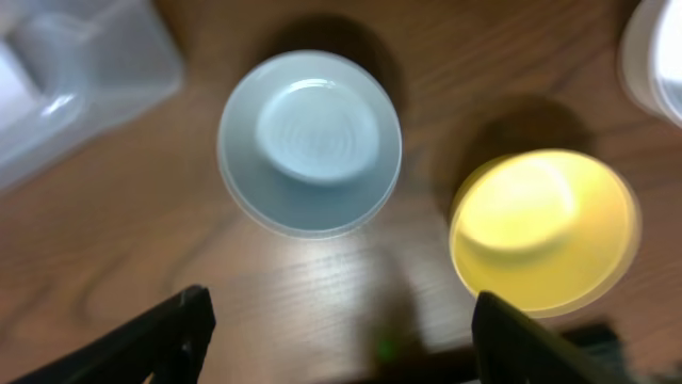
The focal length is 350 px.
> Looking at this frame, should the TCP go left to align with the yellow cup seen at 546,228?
nope
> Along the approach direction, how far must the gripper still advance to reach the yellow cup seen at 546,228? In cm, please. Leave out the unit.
16.5
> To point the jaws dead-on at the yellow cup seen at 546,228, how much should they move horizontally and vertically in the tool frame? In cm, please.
right by 16.4, down by 7.0
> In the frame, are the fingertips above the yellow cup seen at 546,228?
nope
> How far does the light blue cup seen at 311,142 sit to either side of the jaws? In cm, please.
left by 2.2
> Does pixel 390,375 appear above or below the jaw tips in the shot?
below
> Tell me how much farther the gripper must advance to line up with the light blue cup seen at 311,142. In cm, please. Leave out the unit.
18.8
